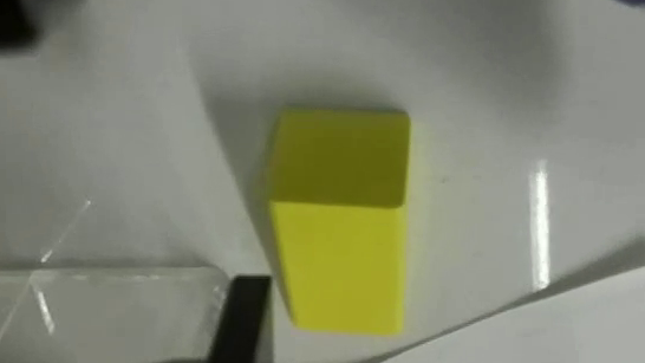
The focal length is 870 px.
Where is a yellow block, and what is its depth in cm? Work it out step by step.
Pixel: (346, 227)
Opposite edges: (269, 218), (407, 223)
Apparent size = √((407 - 269)² + (223 - 218)²) = 138 px
Real size ≈ 3.0 cm
Depth = focal length · real size / apparent size = 870 · 3.0 / 138 = 18.9 cm
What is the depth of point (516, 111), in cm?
19.0
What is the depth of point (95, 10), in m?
0.188
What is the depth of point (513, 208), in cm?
20.4
